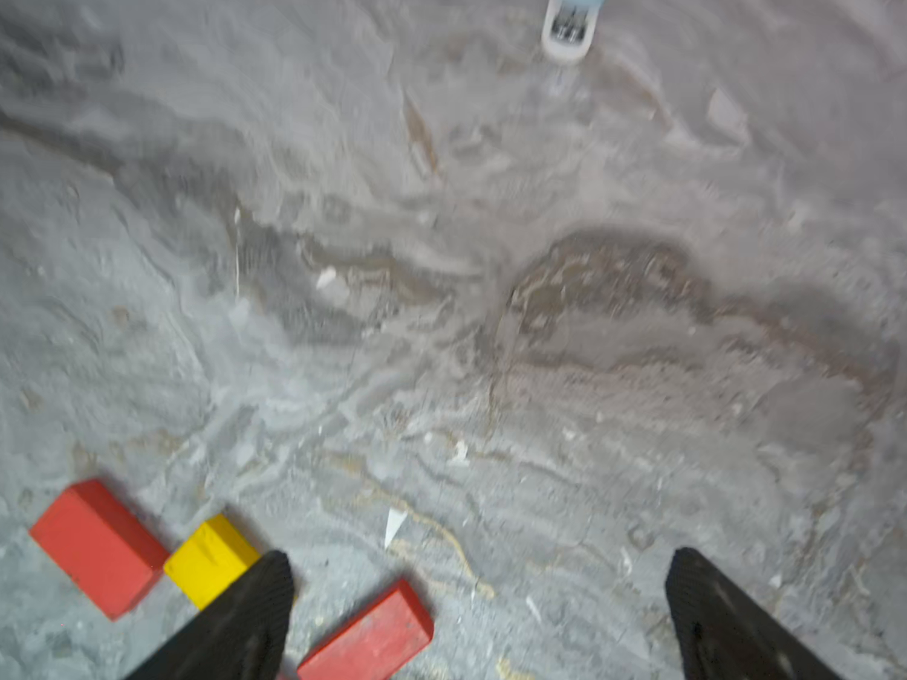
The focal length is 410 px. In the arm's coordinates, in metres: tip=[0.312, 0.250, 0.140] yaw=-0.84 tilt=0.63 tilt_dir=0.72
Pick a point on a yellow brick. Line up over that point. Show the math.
Yellow brick: at (213, 556)
Where the gripper would land: (484, 485)
Error right in the image ≈ -0.134 m
Error up in the image ≈ -0.029 m
Image right, in the arm's axes = (cos(yaw), sin(yaw)) = (cos(-0.84), sin(-0.84)) = (0.667, -0.745)
Image up, in the arm's axes = (-sin(yaw), cos(yaw)) = (0.745, 0.667)
Move = error right × image right + error up × image up = -0.134 × (0.667, -0.745) + (-0.029) × (0.745, 0.667) = (-0.111, 0.080) m
Target = tip + move = (0.312, 0.250) + (-0.111, 0.080) = (0.201, 0.330) m
Distance to move = √((-0.111)² + 0.080²) = 0.137 m
Lined up already (within 0.02 m)? 0.137 ≥ 0.02, so no
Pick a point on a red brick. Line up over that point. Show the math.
Red brick: at (89, 534)
Where the gripper would land: (484, 485)
Error right in the image ≈ -0.195 m
Error up in the image ≈ -0.020 m
Image right, in the arm's axes = (cos(yaw), sin(yaw)) = (cos(-0.84), sin(-0.84)) = (0.667, -0.745)
Image up, in the arm's axes = (-sin(yaw), cos(yaw)) = (0.745, 0.667)
Move = error right × image right + error up × image up = -0.195 × (0.667, -0.745) + (-0.020) × (0.745, 0.667) = (-0.145, 0.132) m
Target = tip + move = (0.312, 0.250) + (-0.145, 0.132) = (0.167, 0.382) m
Distance to move = √((-0.145)² + 0.132²) = 0.196 m
Lined up already (within 0.02 m)? 0.196 ≥ 0.02, so no
